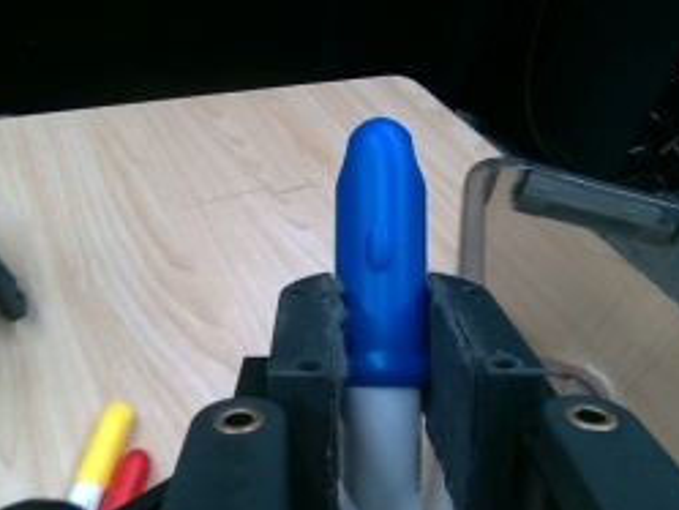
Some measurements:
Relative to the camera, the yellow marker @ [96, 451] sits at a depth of 0.283 metres.
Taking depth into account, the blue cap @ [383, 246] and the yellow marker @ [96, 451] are 0.237 metres apart.
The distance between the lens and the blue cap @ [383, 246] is 0.107 metres.
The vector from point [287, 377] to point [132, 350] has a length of 0.302 metres.
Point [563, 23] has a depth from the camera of 1.503 metres.
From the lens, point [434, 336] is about 0.095 metres away.
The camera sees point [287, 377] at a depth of 0.072 metres.
